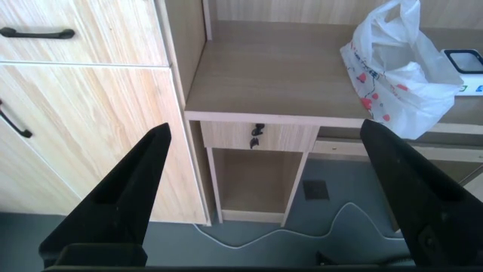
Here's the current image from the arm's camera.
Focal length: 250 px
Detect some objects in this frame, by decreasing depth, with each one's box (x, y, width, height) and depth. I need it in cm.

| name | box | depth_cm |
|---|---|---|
| wooden cabinet | [208, 148, 98, 77] | 105.8 |
| wooden cabinet | [0, 120, 81, 95] | 81.2 |
| wooden cabinet | [0, 64, 206, 159] | 58.1 |
| white plastic bag | [340, 0, 123, 139] | 47.5 |
| wooden cabinet | [0, 0, 169, 66] | 42.0 |

